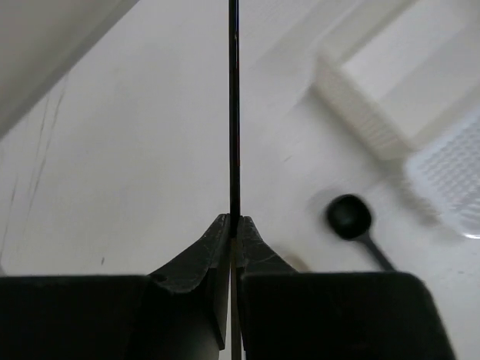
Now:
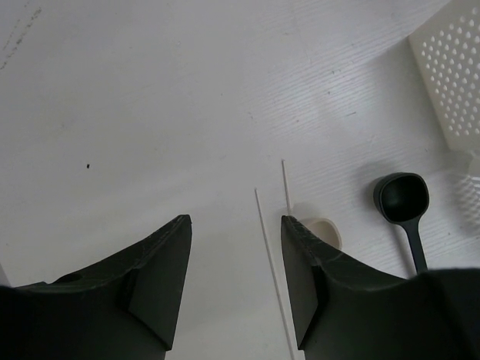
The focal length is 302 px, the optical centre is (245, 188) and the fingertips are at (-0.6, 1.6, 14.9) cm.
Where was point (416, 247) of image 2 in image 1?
[378, 255]
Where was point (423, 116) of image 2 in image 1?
[348, 139]
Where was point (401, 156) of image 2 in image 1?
[342, 179]
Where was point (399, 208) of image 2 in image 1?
[352, 225]
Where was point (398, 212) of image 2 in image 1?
[352, 230]
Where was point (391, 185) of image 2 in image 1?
[337, 207]
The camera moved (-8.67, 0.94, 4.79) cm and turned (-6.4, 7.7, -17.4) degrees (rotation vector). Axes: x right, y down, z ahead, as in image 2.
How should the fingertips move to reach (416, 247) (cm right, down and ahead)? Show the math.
Match in image 1: (378, 255)
Lens distortion: small
With the camera's turn undone = (378, 255) rotated by (6.4, -7.7, 17.4) degrees = (311, 247)
Disparity in x = 311 - 416 = -105 px
Pixels from centre = 311 - 245 = 66 px
Depth = (focal length * move right - pixels from centre * move ahead) / disparity = (302 * (-8.67) - 66 * 4.79) / (-105) = (-2618.34 - 316.14) / (-105) = -2934.48 / (-105) = 27.9 cm
Right of the camera ~ 16.0 cm
Down from the camera ~ 5.5 cm
Offset = (right, down, depth) - fingertips = (16.0, 5.5, 27.9) - (-0.6, 1.6, 14.9) = (16.6, 3.9, 13.0) cm
Between the fingers? no
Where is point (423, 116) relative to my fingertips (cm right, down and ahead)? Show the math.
Match in image 1: (348, 139)
Lens distortion: small
With the camera's turn undone = (348, 139) rotated by (6.4, -7.7, 17.4) degrees = (321, 133)
Disparity in x = 321 - 423 = -102 px
Pixels from centre = 321 - 245 = 76 px
Depth = (focal length * move right - pixels from centre * move ahead) / disparity = (302 * (-8.67) - 76 * 4.79) / (-102) = (-2618.34 - 364.04) / (-102) = -2982.38 / (-102) = 29.2 cm
Right of the camera ~ 17.4 cm
Down from the camera ~ -7.1 cm
Offset = (right, down, depth) - fingertips = (17.4, -7.1, 29.2) - (-0.6, 1.6, 14.9) = (18.0, -8.7, 14.3) cm
Between the fingers? no
